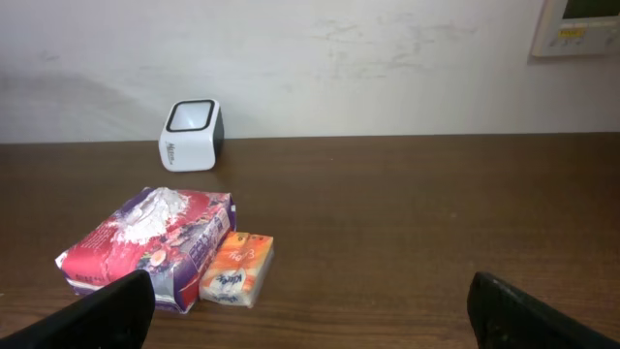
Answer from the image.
Please tell me the depth of point (354, 139) as seen from the camera. (in mm) No need to be exact. Say it as you would aloud. -> Six hundred fourteen millimetres
What's the range from the camera to point (368, 251) (mm)? No need to be exact. Say it as you would aloud. -> Three hundred forty-five millimetres
Point (503, 328) or point (424, 111), farther from camera? -> Point (424, 111)
What is the Euclidean distance between point (177, 91) and point (354, 139) (mm)? No need to be exact. Say it as you would aloud. -> Three hundred fifty-seven millimetres
I need the actual distance from point (503, 328) to point (293, 48), not the on-screen one. (in mm) No need to be exact. Say it as you would aloud. -> Five hundred fifty-one millimetres
